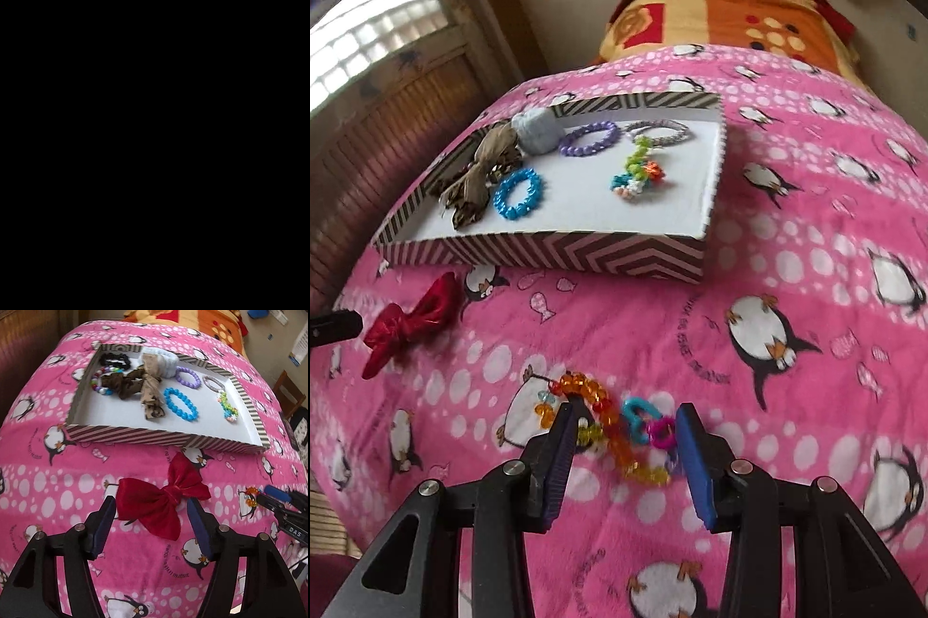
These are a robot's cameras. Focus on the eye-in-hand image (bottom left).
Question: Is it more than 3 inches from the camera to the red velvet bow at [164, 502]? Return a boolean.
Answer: True

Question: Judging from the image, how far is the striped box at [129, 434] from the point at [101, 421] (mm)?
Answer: About 55 millimetres.

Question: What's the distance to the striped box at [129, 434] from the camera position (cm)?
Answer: About 15.8 centimetres.

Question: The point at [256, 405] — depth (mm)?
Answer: About 329 millimetres.

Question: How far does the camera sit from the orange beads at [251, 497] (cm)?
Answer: About 20.3 centimetres.

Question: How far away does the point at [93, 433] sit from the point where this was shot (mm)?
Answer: About 148 millimetres.

